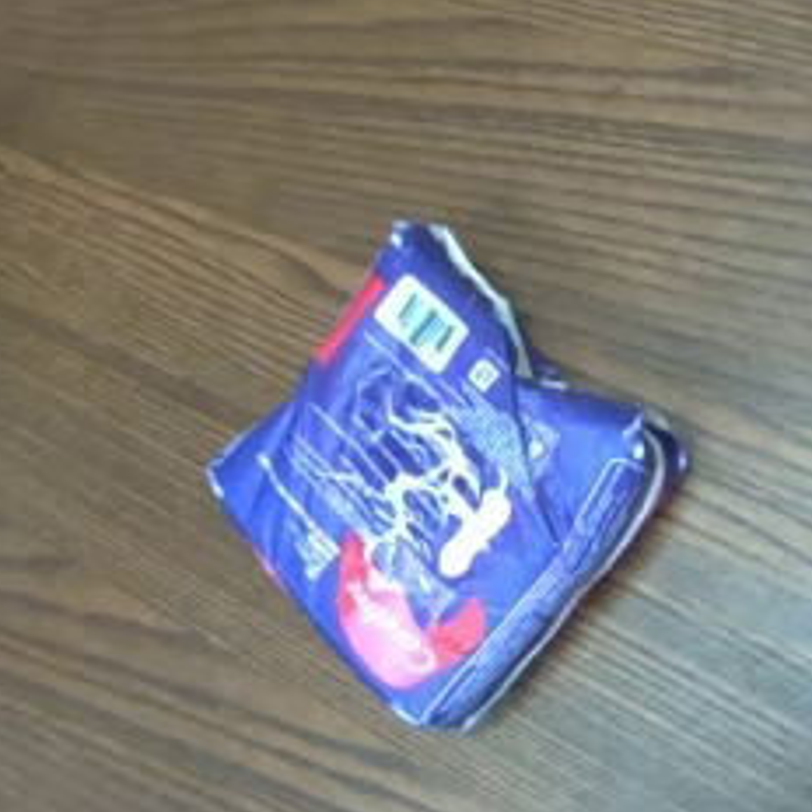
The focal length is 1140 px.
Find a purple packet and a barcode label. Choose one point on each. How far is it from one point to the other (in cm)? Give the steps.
Purple packet: pixel (439, 495), depth ≈ 36.6 cm
Barcode label: pixel (414, 320), depth ≈ 38.6 cm
Offset in the image plane ≈ 5.7 cm
Depth offset = 38.6 − 36.6 = 2.0 cm
Straight-line distance = √(offset in the image plane² + depth offset²) = √(5.7² + 2.0²) = 6.0 cm
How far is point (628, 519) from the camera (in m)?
0.36
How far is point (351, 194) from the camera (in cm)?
48.2
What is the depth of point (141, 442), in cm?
49.4
